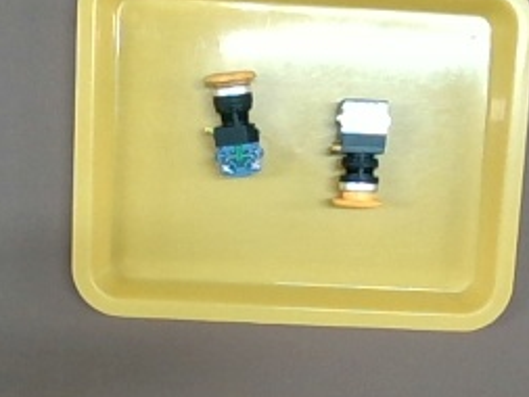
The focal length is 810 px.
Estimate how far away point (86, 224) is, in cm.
60.1
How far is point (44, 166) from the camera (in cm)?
62.4
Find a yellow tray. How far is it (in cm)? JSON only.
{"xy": [174, 241], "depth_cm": 63.3}
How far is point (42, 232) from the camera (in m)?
0.630
